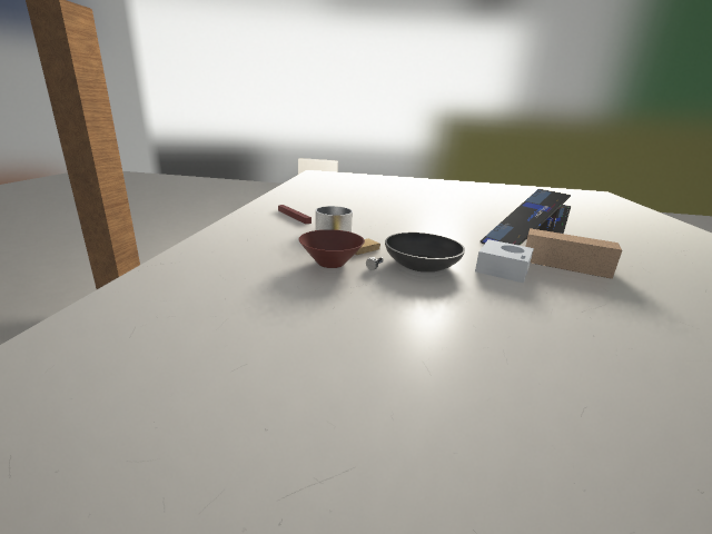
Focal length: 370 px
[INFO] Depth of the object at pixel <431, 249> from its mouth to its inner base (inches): 1.2
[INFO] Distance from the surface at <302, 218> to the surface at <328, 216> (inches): 4.1
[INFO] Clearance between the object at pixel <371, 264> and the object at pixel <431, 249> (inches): 0.5
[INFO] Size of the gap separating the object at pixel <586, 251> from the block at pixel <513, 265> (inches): 0.9
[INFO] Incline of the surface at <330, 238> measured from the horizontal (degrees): 53
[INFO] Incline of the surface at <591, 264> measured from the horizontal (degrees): 90
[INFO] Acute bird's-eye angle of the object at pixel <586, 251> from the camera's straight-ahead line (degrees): 65
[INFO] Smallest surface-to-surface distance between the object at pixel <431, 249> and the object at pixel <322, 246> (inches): 1.3
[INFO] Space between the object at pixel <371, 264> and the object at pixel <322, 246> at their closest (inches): 0.7
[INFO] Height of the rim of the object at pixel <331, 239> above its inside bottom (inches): 1.4
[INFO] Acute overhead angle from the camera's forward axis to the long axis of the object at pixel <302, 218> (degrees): 39
